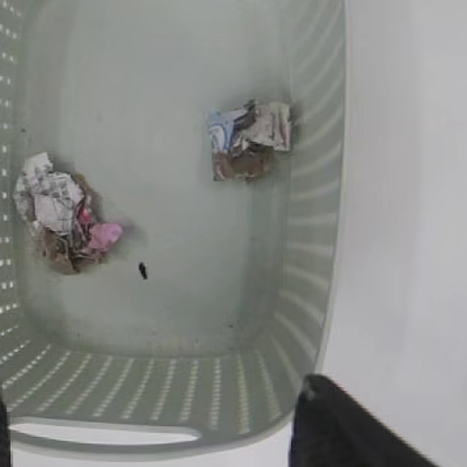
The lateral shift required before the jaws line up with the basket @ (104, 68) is 1.6cm left.
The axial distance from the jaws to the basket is 22.1cm.
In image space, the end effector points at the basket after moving up.
